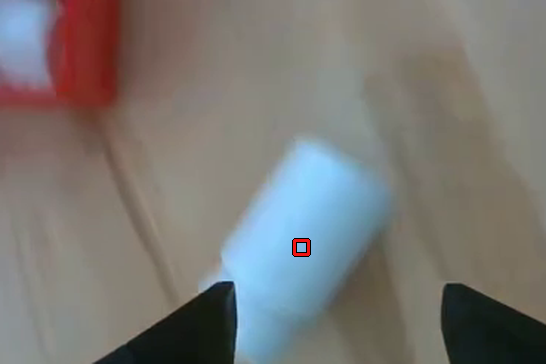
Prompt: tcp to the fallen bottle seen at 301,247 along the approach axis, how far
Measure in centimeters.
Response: The approach-axis offset between the TCP and the fallen bottle seen at 301,247 is 5.1 cm.

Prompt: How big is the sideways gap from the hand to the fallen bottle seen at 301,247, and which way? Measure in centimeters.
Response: The TCP must translate sideways to align with the fallen bottle seen at 301,247, by 0.9 cm left.

